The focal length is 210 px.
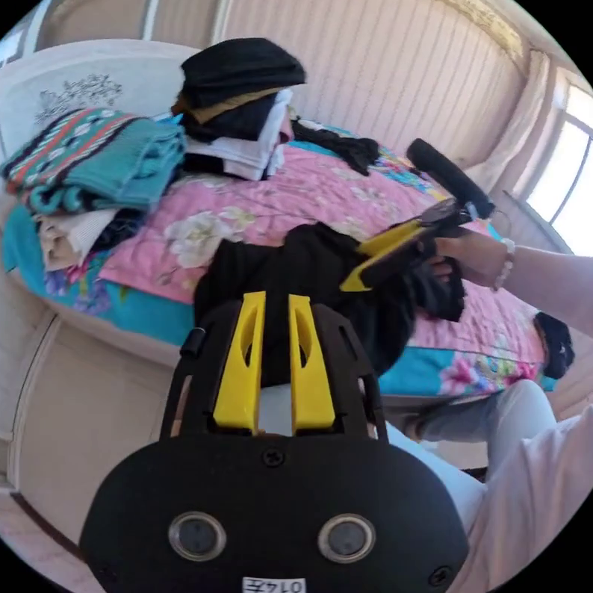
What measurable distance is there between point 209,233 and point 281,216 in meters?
0.145

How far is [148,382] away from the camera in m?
0.638

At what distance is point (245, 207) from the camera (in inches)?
14.78

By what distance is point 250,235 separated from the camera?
336 millimetres

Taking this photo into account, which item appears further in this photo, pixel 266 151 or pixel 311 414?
pixel 266 151

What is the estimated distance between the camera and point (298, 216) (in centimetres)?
40.2

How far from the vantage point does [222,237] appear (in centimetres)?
31.5

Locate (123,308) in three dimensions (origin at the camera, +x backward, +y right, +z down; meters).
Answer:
(-0.256, -0.265, 0.020)

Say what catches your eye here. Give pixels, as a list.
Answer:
- white headboard (69,83)

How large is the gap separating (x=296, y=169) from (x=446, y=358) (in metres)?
0.636

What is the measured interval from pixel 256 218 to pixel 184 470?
38.0 centimetres

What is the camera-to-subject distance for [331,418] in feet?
0.203

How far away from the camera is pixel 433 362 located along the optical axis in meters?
0.331

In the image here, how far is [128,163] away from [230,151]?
0.228 m

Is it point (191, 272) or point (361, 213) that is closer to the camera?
point (191, 272)

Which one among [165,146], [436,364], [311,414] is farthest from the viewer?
[436,364]

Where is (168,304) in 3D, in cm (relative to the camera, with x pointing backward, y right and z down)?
(-26.7, -18.3, 1.2)

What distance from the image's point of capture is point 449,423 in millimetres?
608
